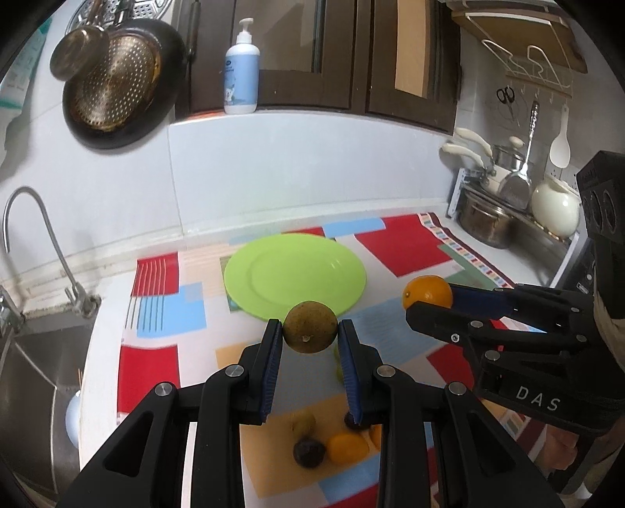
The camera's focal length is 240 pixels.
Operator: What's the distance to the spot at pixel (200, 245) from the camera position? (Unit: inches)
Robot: 16.2 inches
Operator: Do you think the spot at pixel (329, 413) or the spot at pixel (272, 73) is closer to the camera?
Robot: The spot at pixel (329, 413)
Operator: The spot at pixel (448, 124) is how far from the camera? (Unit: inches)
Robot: 21.9 inches
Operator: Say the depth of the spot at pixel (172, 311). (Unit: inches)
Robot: 12.0 inches
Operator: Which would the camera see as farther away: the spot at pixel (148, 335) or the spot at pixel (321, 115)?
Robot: The spot at pixel (321, 115)
